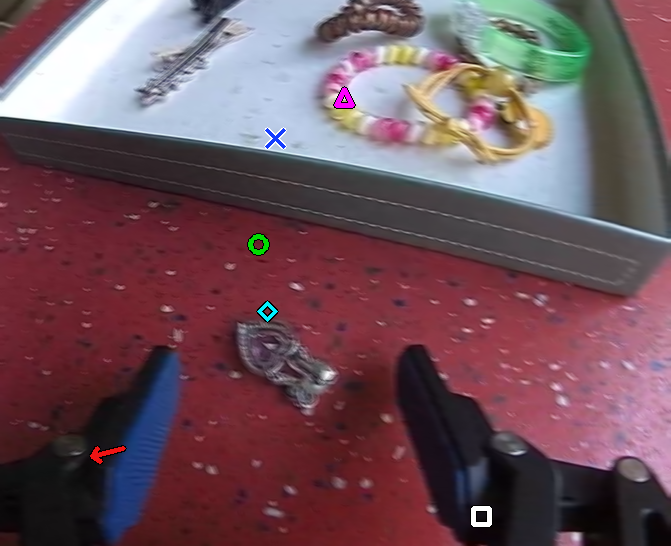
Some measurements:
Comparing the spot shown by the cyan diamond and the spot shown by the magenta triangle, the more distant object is the spot shown by the magenta triangle.
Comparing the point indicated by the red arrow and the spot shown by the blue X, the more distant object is the spot shown by the blue X.
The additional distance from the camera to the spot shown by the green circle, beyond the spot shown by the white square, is 3.7 inches.
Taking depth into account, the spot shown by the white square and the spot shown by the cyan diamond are 3.9 inches apart.
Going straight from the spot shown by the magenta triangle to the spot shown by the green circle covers 2.9 inches.
